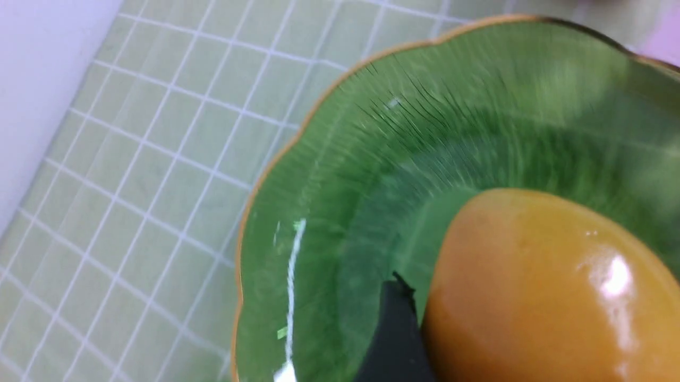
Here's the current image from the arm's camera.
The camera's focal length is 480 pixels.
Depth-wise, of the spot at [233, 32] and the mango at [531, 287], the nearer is the mango at [531, 287].
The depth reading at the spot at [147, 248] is 0.355 m.
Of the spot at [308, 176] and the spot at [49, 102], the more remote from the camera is the spot at [49, 102].
